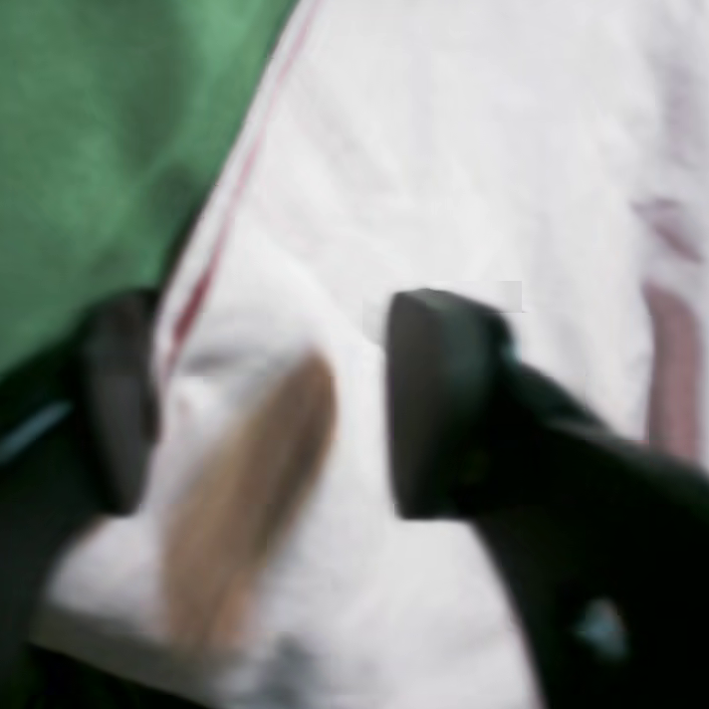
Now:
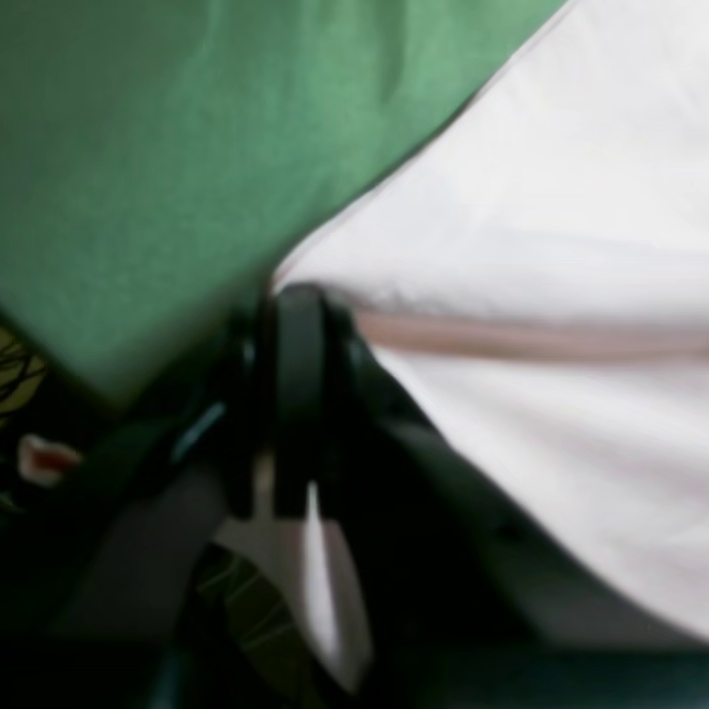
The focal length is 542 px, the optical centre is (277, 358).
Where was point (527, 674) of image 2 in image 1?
on the gripper
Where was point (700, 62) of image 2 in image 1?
out of view
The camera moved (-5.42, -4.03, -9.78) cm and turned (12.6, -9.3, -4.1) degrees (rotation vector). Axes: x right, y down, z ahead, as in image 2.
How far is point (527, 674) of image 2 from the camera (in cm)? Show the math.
In image 1: it moves with the camera, so can't triangulate
Depth: about 3.9 cm
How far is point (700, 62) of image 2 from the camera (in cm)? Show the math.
In image 1: out of view, so can't triangulate
Depth: about 28.0 cm
